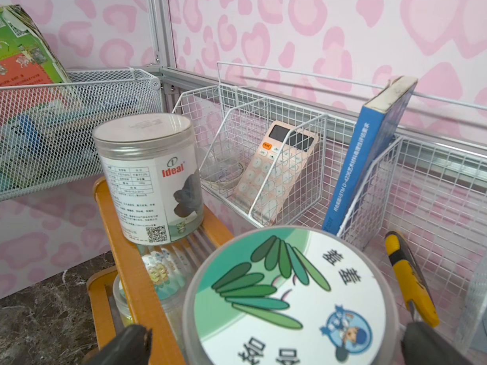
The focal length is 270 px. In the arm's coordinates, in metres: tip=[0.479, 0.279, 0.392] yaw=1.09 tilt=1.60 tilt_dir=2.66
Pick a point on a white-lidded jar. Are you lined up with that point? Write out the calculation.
White-lidded jar: pixel (145, 143)
Spot straight below the gripper: (274, 339)
Error right in the picture ≈ -0.106 m
Error up in the picture ≈ 0.145 m
Picture right, in the arm's axes = (cos(yaw), sin(yaw)) = (cos(1.09), sin(1.09)) = (0.462, 0.887)
Picture up, in the arm's axes = (-sin(yaw), cos(yaw)) = (-0.887, 0.462)
Move = error right · picture right + error up · picture up = -0.106 · (0.462, 0.887) + 0.145 · (-0.887, 0.462) = (-0.178, -0.027) m
New position = tip + move = (0.479, 0.279) + (-0.178, -0.027) = (0.301, 0.252) m
Distance to move = √((-0.178)² + (-0.027)²) = 0.180 m
Lined up (within 0.02 m)? 0.180 ≥ 0.02, so no
